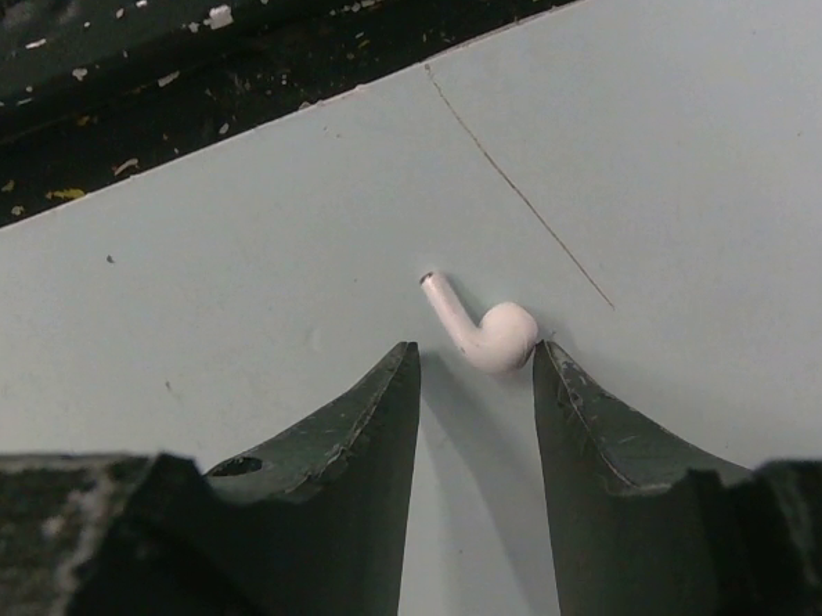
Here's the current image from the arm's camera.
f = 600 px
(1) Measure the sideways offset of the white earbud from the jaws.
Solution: Right: 5 mm.
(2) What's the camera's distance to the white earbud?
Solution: Approx. 147 mm.
